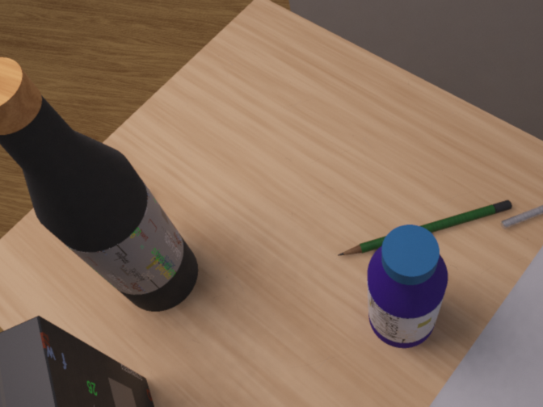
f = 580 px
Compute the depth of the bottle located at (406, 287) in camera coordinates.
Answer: 31.7 cm
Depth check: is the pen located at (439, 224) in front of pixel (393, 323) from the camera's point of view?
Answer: no
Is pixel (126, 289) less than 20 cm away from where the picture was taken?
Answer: no
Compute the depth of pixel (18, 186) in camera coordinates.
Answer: 163.1 cm
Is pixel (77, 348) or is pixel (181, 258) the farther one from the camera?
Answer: pixel (181, 258)
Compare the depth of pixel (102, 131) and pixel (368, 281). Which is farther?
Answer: pixel (102, 131)
